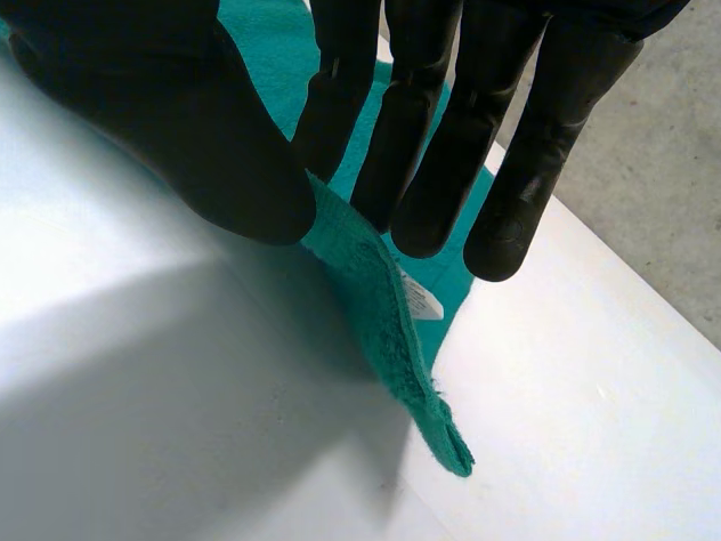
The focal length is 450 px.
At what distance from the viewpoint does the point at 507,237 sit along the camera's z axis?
0.112 meters

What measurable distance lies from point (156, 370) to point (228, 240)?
0.065 meters

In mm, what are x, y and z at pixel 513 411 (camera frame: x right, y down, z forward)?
(76, 70, 223)

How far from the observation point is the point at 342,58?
136 millimetres

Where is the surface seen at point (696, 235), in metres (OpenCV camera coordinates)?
(0.410, -0.042, 0.547)

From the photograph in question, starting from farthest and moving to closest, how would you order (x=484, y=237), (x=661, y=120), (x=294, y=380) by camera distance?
(x=661, y=120), (x=294, y=380), (x=484, y=237)

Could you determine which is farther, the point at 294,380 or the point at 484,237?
the point at 294,380

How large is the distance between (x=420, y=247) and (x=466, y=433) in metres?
0.109

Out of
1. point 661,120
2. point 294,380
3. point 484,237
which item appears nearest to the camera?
point 484,237

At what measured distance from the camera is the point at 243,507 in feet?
0.418

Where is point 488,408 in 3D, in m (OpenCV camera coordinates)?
(0.061, 0.065, 0.214)

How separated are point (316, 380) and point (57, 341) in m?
0.084

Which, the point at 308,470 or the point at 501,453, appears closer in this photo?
the point at 308,470

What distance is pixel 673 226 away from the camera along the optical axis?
557 millimetres

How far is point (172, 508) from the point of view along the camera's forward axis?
0.118 meters

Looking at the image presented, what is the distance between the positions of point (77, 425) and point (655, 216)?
640 millimetres

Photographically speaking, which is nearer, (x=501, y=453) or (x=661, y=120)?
(x=501, y=453)

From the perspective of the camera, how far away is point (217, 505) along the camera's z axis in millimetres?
124

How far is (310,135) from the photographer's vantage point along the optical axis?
140 mm

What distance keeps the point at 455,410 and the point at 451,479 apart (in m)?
0.034

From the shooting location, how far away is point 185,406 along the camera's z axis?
0.448ft

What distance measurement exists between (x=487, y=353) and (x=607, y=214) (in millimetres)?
449

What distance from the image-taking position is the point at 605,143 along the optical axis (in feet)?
1.870
